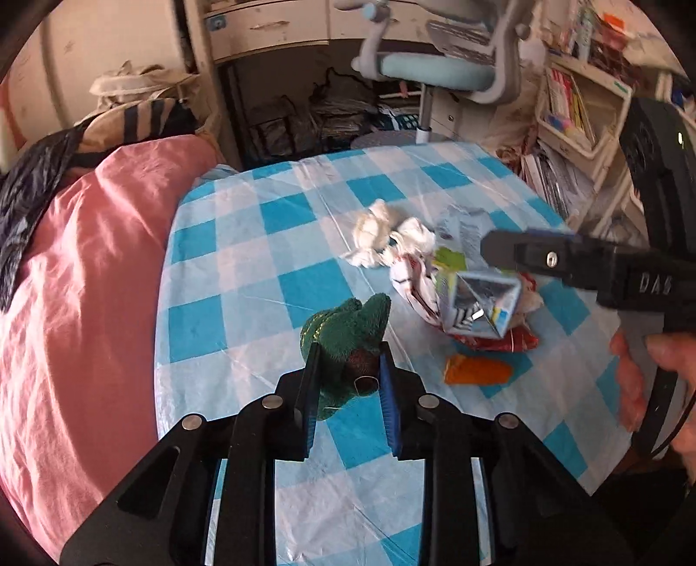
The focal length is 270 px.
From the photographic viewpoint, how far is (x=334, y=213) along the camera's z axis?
281 mm

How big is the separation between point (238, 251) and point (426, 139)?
77.2 cm

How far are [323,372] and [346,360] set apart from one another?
13 mm

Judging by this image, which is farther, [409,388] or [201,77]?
[201,77]

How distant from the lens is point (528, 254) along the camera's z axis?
0.318ft

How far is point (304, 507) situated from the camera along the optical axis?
12.3 cm

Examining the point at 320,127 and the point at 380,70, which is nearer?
the point at 380,70

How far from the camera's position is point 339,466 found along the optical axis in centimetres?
14.2

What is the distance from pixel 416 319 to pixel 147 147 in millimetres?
496

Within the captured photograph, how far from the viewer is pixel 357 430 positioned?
0.156m

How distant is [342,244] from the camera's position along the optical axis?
255mm

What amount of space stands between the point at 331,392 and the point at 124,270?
0.259 metres

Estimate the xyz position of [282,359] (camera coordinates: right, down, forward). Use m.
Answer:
(-0.047, 0.056, 0.187)

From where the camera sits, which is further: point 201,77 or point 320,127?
point 320,127

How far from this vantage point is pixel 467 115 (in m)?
0.774

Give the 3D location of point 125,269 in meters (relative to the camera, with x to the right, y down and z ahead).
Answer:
(-0.237, -0.014, 0.215)

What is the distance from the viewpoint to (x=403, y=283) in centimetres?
19.3
